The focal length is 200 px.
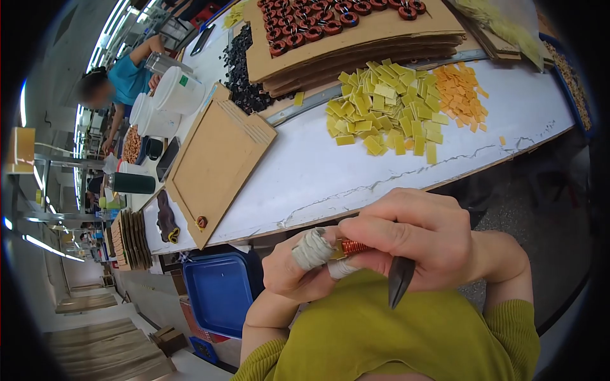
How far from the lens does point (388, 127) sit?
0.259 meters

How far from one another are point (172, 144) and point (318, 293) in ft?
1.893

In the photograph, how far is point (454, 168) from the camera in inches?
8.75

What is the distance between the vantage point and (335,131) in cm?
29.0

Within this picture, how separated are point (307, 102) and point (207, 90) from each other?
32.4cm

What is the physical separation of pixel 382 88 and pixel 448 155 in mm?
137

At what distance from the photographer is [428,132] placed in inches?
9.29

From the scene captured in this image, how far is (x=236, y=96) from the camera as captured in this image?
14.50 inches

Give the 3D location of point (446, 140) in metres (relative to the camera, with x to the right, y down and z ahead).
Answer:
(0.212, -0.078, 0.226)

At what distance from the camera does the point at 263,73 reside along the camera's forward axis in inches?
9.83

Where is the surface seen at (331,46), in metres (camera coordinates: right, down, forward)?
(0.037, -0.198, 0.209)

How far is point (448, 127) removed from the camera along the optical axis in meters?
0.223

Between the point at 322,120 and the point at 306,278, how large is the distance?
24.6 cm

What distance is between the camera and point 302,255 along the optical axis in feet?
0.418

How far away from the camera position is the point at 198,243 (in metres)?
0.428

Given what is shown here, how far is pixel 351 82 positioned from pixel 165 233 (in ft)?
2.129

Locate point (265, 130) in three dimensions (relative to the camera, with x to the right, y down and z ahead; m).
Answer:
(-0.068, -0.111, 0.329)
